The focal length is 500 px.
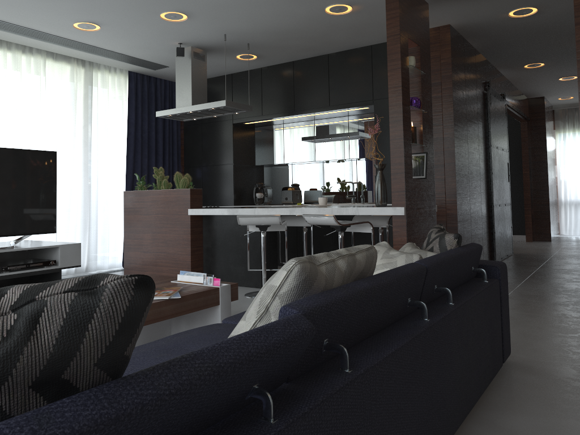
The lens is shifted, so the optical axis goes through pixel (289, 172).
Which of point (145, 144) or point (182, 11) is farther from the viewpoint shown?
point (145, 144)

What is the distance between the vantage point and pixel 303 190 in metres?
6.86

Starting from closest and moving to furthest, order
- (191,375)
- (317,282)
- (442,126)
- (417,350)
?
(191,375), (317,282), (417,350), (442,126)

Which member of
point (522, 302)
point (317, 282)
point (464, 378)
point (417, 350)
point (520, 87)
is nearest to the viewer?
point (317, 282)

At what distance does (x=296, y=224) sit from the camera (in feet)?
15.7

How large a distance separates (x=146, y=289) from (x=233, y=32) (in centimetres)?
474

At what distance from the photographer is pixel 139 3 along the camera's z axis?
433 centimetres

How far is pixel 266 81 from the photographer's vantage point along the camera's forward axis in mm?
6437

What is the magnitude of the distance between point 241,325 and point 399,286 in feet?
1.70

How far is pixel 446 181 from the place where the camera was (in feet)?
16.3

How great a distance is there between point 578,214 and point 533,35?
18.2 ft

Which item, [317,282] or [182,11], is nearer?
[317,282]

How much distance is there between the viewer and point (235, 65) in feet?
21.0

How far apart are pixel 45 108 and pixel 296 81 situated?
2913mm

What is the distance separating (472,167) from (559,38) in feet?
5.72

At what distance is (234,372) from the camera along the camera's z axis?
2.65ft

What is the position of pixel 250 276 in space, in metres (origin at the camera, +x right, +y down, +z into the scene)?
(-0.38, 0.99, 4.79)

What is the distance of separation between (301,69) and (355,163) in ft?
4.51

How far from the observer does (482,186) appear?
5.82m

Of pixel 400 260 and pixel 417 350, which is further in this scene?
pixel 400 260

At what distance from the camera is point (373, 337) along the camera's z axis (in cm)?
142

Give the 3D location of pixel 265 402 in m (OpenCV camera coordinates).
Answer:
(-0.04, 0.41, 0.90)

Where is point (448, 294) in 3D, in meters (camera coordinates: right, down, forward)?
(0.58, 0.44, 1.83)
